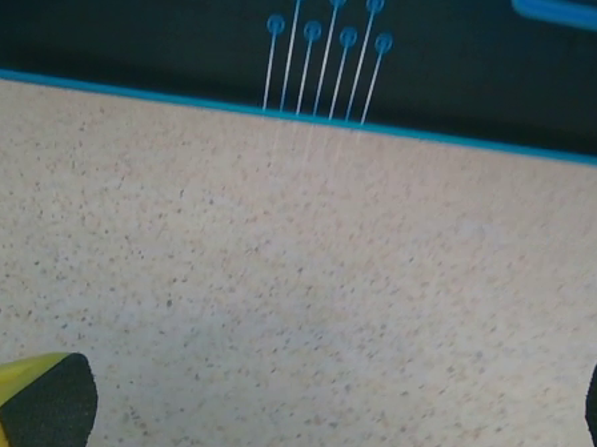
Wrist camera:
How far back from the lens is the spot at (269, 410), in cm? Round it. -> Close to 30 cm.
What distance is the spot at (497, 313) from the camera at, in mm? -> Somewhere near 387 mm.
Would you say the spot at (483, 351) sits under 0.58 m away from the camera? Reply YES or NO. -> YES.
